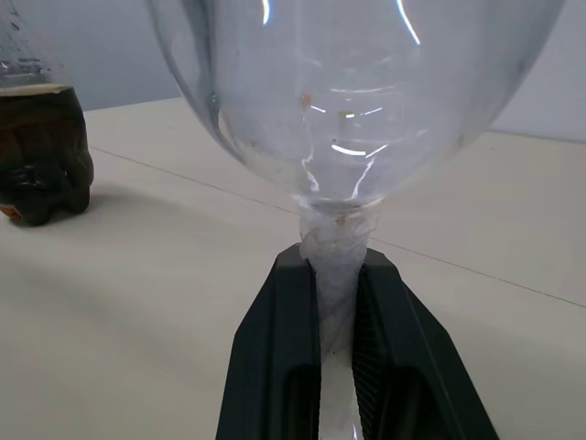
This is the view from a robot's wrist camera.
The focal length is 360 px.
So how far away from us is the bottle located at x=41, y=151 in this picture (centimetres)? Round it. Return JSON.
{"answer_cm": 23}
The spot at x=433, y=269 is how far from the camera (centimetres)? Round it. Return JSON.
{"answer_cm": 21}
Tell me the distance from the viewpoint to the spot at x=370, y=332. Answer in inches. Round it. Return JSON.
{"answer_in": 3}
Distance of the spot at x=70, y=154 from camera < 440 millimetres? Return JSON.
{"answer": true}
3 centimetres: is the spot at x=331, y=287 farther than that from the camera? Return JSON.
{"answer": true}
